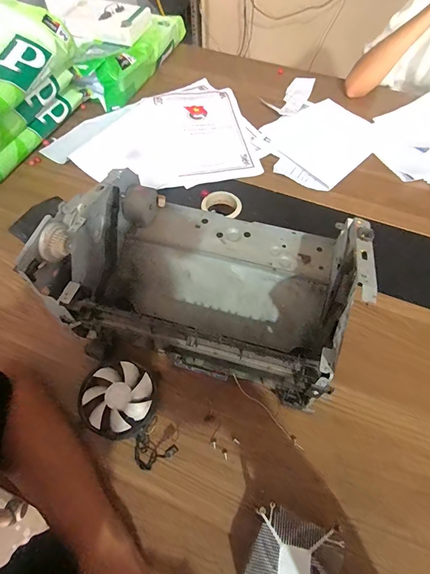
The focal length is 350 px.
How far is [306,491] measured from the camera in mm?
384

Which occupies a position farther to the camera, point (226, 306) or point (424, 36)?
point (424, 36)

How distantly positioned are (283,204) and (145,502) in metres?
0.501

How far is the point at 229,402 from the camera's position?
17.20 inches

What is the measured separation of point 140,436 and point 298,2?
5.576 ft

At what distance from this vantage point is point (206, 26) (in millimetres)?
1586

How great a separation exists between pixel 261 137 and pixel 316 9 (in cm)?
109.0

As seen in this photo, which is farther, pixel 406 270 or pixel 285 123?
pixel 406 270

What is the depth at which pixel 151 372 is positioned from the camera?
45.3 cm

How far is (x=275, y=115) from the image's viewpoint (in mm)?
743

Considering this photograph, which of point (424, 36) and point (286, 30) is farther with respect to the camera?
point (286, 30)

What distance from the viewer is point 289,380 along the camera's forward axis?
13.87 inches

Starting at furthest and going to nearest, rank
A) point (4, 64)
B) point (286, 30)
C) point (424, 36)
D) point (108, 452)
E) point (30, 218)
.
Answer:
point (286, 30) → point (424, 36) → point (4, 64) → point (108, 452) → point (30, 218)

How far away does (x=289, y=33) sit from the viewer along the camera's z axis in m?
1.470

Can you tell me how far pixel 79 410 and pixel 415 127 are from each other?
799 millimetres

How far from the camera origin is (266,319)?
0.445 meters

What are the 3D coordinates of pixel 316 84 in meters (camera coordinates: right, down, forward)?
(0.232, -0.465, 0.793)

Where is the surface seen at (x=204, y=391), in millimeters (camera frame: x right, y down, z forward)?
(-13, 135, 445)

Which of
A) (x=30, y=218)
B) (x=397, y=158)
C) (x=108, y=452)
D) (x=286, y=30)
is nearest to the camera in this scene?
(x=30, y=218)

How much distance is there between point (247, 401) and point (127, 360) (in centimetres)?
16.4

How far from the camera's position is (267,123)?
73.1 centimetres

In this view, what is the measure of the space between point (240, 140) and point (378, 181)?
0.905 ft

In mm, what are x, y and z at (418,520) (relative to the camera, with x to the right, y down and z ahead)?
(224, 256, 380)
